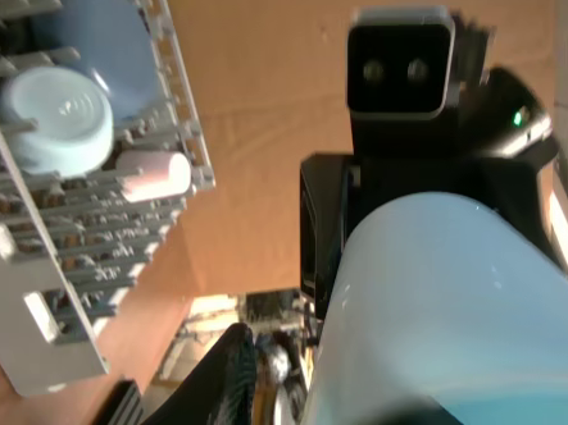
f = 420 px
gripper lateral delta to the white bowl @ (49, 96): 10 in to the left
the white bowl @ (49, 96) camera depth: 16 in
